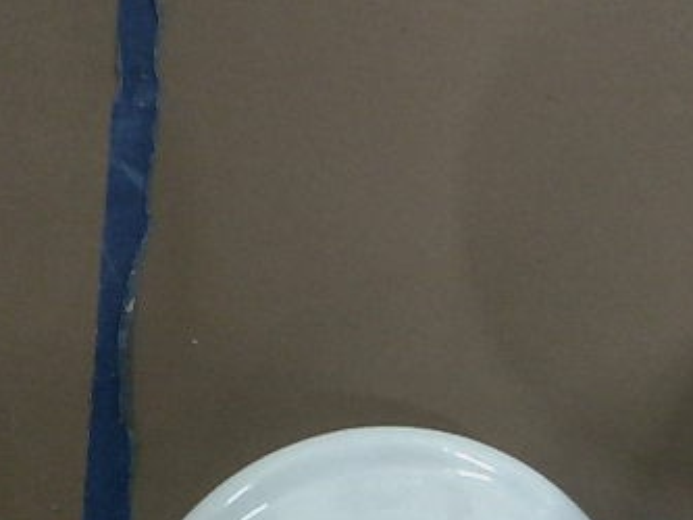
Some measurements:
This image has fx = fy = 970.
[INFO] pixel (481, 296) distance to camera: 8.1 inches
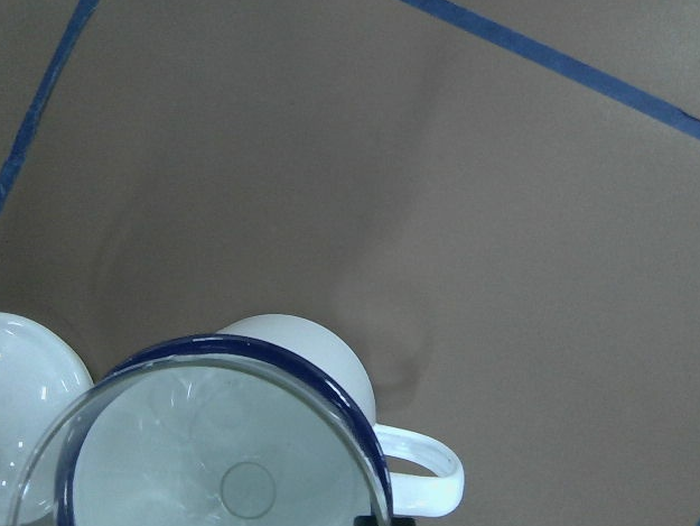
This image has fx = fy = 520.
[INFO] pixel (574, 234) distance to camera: 10.2 inches
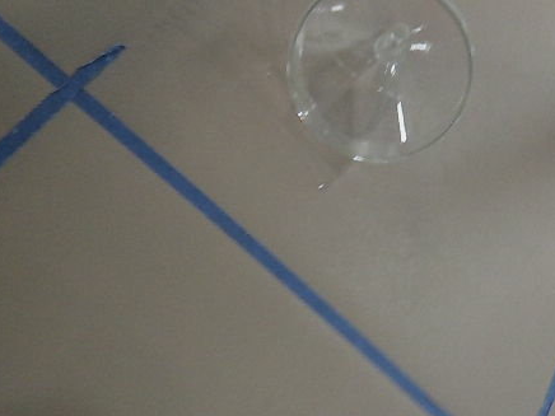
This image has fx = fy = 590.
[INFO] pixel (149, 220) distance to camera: 13.2 inches
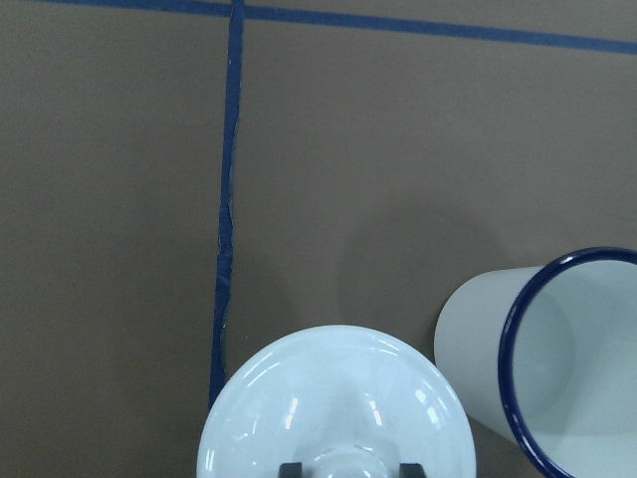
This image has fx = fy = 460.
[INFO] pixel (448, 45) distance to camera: 12.6 inches
